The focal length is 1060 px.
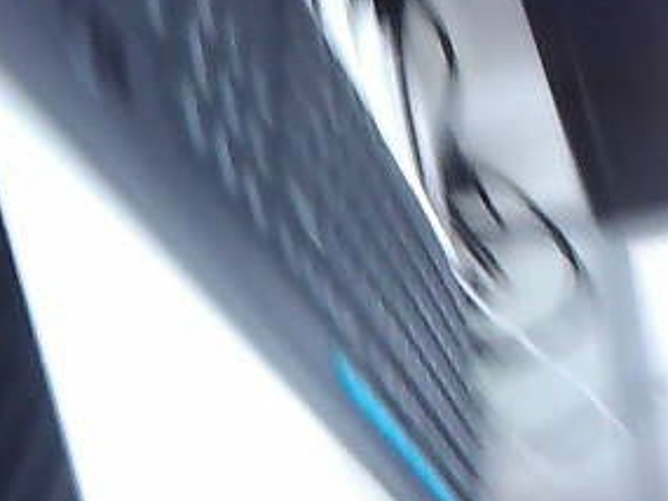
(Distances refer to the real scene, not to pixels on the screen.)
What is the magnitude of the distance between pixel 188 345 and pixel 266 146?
61mm

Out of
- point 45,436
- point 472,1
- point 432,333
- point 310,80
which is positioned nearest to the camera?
point 45,436

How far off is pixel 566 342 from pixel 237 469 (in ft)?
1.948

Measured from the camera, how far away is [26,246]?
20.9cm

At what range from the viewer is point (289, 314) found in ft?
1.000

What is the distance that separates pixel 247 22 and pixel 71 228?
0.098 m

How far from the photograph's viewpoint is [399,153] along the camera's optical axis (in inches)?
22.73

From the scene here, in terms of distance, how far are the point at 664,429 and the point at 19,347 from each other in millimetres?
702

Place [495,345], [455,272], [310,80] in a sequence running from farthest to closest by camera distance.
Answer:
[495,345], [455,272], [310,80]

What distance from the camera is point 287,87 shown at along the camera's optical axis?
12.74 inches

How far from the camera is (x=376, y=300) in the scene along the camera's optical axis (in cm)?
38.6

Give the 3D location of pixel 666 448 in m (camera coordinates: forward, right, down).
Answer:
(0.806, 0.247, 0.148)

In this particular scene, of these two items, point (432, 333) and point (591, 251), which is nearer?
point (432, 333)

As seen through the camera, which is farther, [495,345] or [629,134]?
[495,345]

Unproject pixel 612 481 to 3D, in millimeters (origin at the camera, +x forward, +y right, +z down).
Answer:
(803, 207, 172)

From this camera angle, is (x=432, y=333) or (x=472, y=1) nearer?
(x=432, y=333)

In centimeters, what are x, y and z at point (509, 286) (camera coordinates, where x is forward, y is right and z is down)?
(87.0, 14.2, 3.0)

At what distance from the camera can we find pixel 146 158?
23.3cm

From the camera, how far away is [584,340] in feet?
2.790

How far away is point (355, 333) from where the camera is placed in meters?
0.359

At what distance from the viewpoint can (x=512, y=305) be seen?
86.9 cm

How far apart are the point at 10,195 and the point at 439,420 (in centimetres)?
28.6

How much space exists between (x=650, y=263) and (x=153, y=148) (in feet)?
2.320
